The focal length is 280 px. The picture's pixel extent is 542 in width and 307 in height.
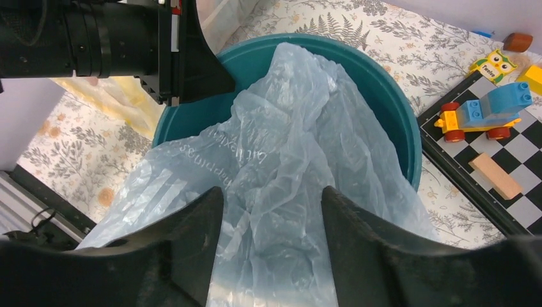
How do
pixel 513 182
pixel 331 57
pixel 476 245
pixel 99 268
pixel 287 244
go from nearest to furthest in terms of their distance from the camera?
pixel 99 268, pixel 287 244, pixel 331 57, pixel 513 182, pixel 476 245

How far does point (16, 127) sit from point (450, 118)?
2.999ft

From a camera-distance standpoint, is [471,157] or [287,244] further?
[471,157]

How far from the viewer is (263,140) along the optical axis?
249 mm

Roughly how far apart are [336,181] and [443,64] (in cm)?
44.8

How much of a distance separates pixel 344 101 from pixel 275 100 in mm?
62

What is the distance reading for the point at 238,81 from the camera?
320 millimetres

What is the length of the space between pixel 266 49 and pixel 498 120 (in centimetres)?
35.2

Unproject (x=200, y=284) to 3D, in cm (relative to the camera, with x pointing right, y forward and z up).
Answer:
(-2.7, 10.2, -4.7)

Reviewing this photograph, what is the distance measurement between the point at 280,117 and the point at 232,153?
57mm

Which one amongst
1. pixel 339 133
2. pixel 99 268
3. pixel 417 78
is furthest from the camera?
pixel 417 78

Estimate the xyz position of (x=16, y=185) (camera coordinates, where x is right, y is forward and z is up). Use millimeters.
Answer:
(-595, 633, -66)

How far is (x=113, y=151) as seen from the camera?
603mm

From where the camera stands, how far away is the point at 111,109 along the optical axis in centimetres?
60.6

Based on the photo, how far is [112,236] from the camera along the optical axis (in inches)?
8.67

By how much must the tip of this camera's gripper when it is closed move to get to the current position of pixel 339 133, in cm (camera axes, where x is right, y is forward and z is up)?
(5.8, 8.8, 3.8)

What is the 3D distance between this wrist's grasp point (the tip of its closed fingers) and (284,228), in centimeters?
7.4

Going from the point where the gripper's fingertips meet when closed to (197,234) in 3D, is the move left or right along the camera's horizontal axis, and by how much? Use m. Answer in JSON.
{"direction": "left", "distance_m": 0.026}

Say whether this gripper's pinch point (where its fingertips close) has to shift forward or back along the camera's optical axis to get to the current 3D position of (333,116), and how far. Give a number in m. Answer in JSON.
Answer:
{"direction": "forward", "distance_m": 0.093}

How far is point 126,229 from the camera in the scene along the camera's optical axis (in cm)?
22.2

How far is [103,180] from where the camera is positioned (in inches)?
23.34

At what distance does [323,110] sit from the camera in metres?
0.24

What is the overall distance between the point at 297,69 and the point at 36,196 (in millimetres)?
688

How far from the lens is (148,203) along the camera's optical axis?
23.1 centimetres

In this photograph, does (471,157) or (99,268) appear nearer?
(99,268)

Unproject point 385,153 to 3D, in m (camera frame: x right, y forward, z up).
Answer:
(0.097, 0.241, 0.002)
